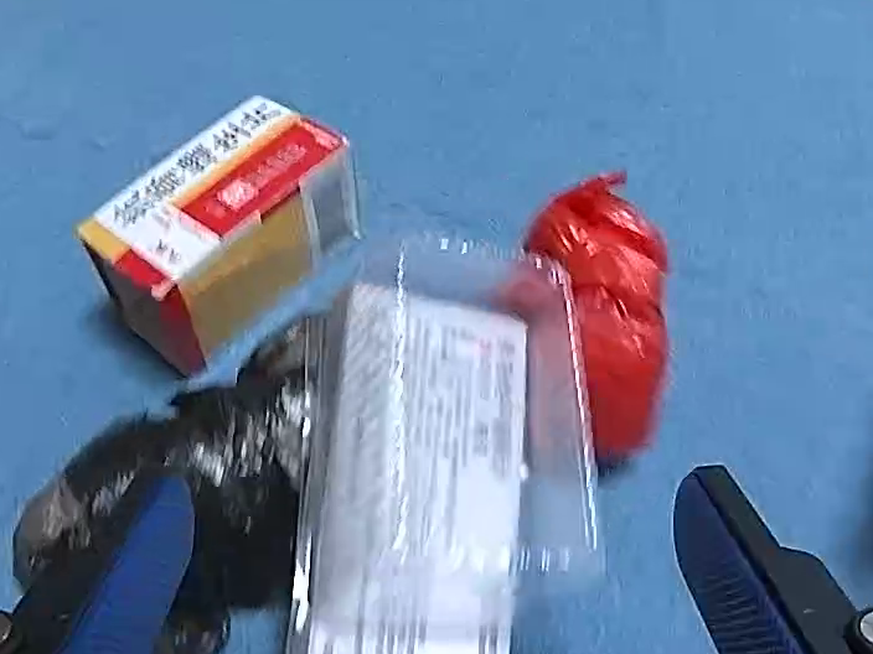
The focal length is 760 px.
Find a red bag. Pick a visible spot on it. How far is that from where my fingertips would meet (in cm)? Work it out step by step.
Where the fingertips would meet: at (427, 476), depth ≈ 13.1 cm
Red bag: at (609, 317), depth ≈ 18.3 cm
Ahead = object depth − fingertip depth = 18.3 − 13.1 = 5.2 cm
Right of the fingertips ≈ 4.4 cm
Down from the fingertips ≈ -2.5 cm
Straight-line distance = √(ahead² + right² + down²) = √(5.2² + 4.4² + (-2.5)²) = 7.3 cm
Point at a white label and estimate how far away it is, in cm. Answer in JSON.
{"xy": [416, 515], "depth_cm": 15.8}
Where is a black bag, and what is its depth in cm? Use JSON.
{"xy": [182, 453], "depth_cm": 16.5}
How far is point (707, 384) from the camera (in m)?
0.223
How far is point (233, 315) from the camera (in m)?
0.237
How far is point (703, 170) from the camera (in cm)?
29.2
